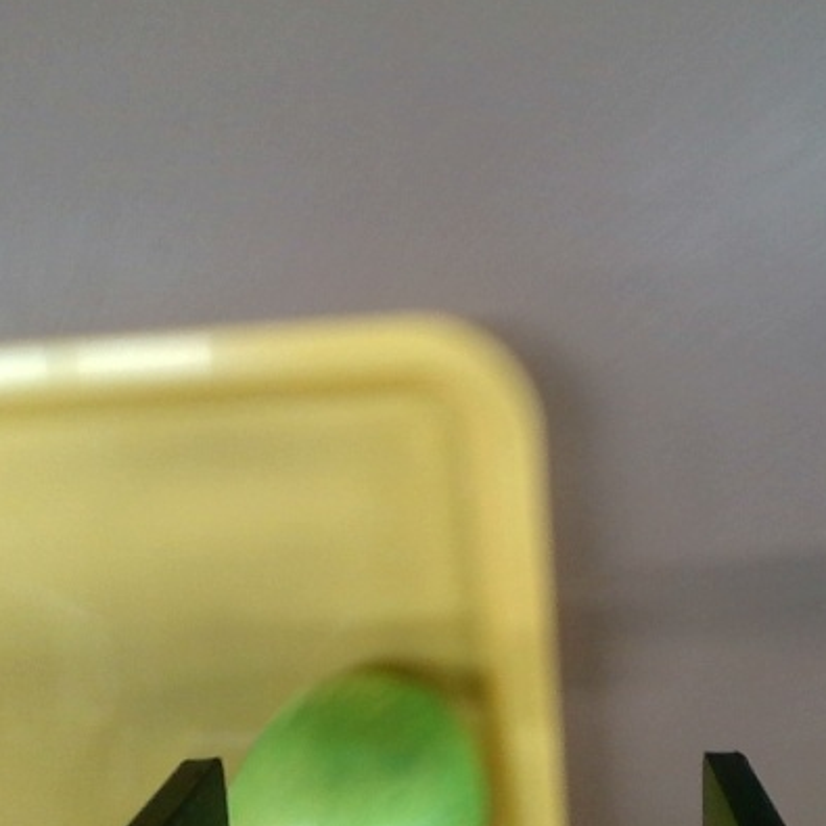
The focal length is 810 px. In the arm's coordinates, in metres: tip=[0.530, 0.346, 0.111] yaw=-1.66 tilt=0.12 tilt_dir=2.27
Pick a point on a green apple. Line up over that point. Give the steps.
Green apple: at (358, 791)
Where the gripper would land: (503, 620)
Offset right in the picture ≈ -0.038 m
Offset up in the picture ≈ -0.038 m
Picture right, in the arm's axes = (cos(yaw), sin(yaw)) = (cos(-1.66), sin(-1.66)) = (-0.089, -0.996)
Picture up, in the arm's axes = (-sin(yaw), cos(yaw)) = (0.996, -0.089)
Move = offset right * picture right + offset up * picture up = -0.038 * (-0.089, -0.996) + (-0.038) * (0.996, -0.089) = (-0.034, 0.041) m
Target = tip + move = (0.530, 0.346) + (-0.034, 0.041) = (0.496, 0.387) m
Distance to move = sqrt((-0.034)^2 + 0.041^2) = 0.053 m
Lined up before moving (within 0.02 m)? 0.053 >= 0.02, so no
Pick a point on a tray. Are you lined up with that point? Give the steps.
Tray: at (122, 540)
Where the gripper would land: (503, 620)
Offset right in the picture ≈ -0.132 m
Offset up in the picture ≈ 0.016 m
Picture right, in the arm's axes = (cos(yaw), sin(yaw)) = (cos(-1.66), sin(-1.66)) = (-0.089, -0.996)
Picture up, in the arm's axes = (-sin(yaw), cos(yaw)) = (0.996, -0.089)
Move = offset right * picture right + offset up * picture up = -0.132 * (-0.089, -0.996) + 0.016 * (0.996, -0.089) = (0.028, 0.130) m
Target = tip + move = (0.530, 0.346) + (0.028, 0.130) = (0.558, 0.476) m
Distance to move = sqrt(0.028^2 + 0.130^2) = 0.133 m
Lined up (within 0.02 m)? 0.133 >= 0.02, so no
